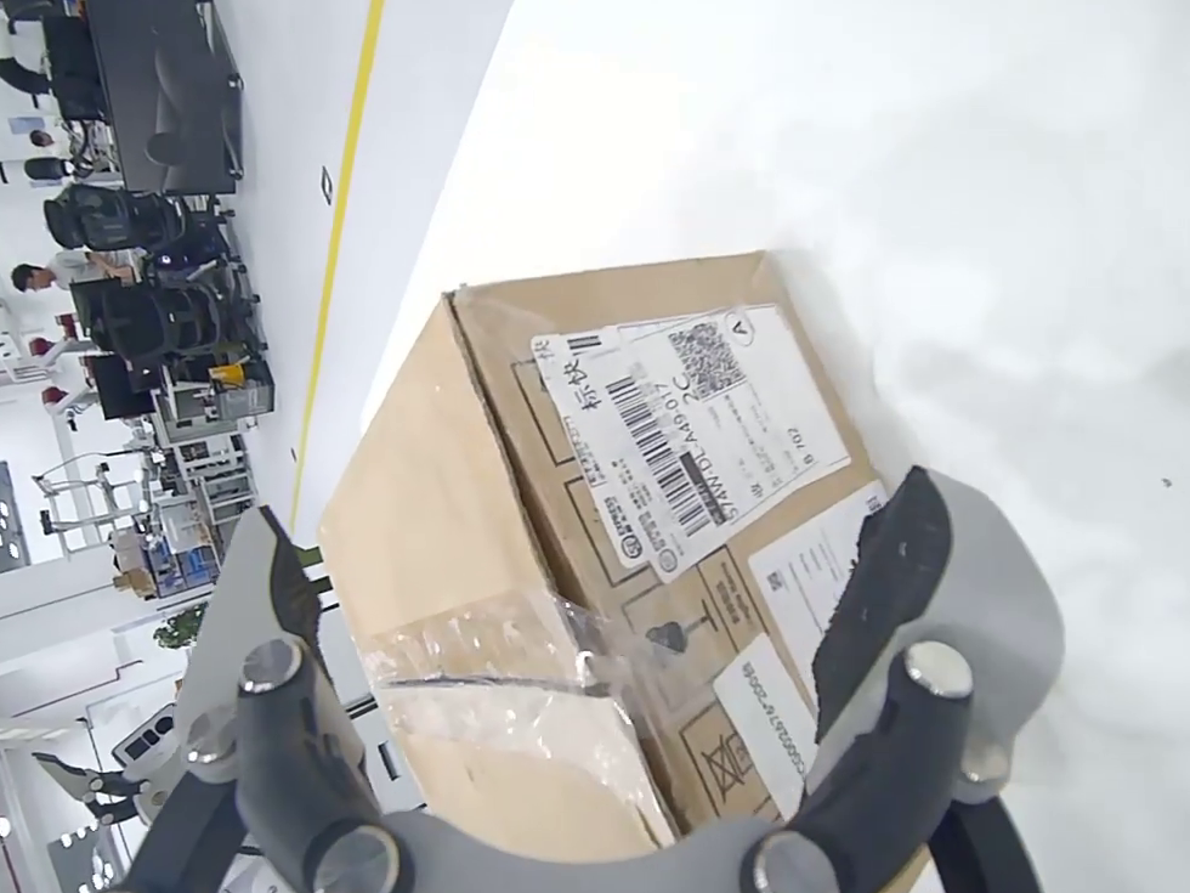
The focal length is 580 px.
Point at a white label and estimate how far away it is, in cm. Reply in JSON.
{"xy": [697, 422], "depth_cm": 19.5}
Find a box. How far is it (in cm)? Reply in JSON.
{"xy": [519, 462], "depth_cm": 16.3}
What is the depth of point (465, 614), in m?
0.217
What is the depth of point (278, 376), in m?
3.785
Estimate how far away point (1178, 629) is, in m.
0.180
